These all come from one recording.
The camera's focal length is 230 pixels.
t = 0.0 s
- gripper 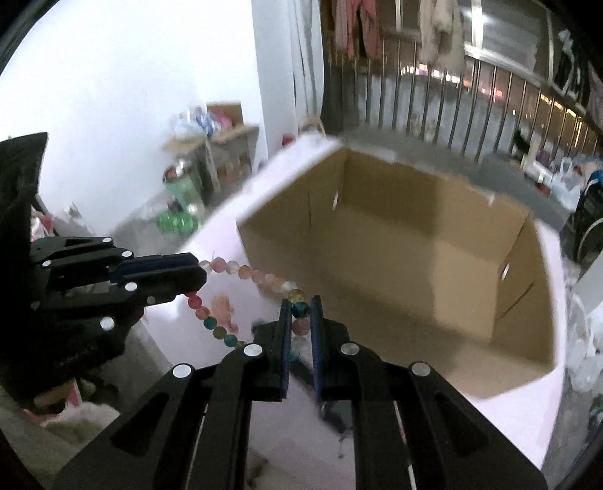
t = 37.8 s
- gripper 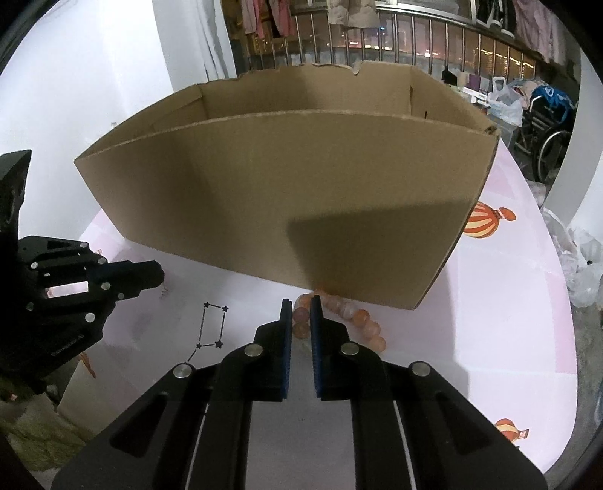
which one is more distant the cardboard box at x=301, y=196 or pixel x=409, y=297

Pixel x=409, y=297.

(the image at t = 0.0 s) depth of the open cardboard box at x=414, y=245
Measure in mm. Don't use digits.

Three hundred twenty-four millimetres.

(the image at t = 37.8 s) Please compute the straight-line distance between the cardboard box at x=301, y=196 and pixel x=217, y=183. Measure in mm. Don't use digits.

Thirty-nine millimetres.

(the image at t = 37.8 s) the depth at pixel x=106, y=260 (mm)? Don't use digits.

One hundred twenty-nine millimetres.

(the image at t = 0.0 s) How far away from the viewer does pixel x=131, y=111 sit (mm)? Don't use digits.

Nine hundred eighteen millimetres.

